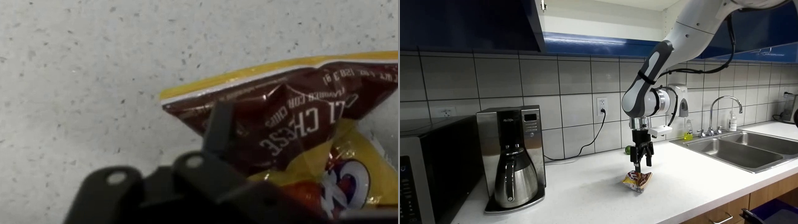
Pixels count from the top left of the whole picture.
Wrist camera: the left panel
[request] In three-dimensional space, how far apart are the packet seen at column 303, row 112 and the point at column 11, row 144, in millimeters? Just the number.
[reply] 167
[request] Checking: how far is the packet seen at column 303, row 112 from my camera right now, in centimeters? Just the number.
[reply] 18.8
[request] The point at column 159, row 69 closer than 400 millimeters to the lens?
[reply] yes
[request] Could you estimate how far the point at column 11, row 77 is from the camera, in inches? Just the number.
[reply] 10.0
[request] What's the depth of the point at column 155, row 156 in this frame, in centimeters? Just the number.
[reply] 26.5
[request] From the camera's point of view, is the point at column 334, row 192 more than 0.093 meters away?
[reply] yes
